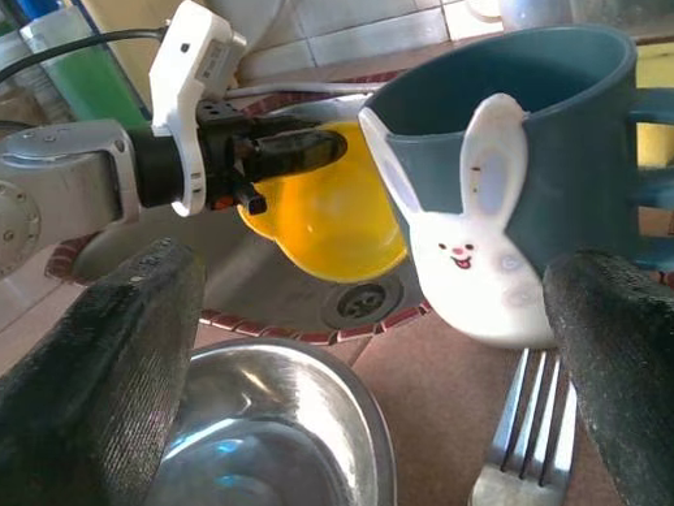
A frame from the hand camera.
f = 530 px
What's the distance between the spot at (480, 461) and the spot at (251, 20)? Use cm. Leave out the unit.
66.0
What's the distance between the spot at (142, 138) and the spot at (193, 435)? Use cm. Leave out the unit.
16.3
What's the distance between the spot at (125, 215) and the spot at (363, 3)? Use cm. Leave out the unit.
41.9
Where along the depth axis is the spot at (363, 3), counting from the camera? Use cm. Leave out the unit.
58.2
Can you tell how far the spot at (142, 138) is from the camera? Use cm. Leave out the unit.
28.7
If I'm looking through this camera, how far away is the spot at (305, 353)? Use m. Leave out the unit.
0.193
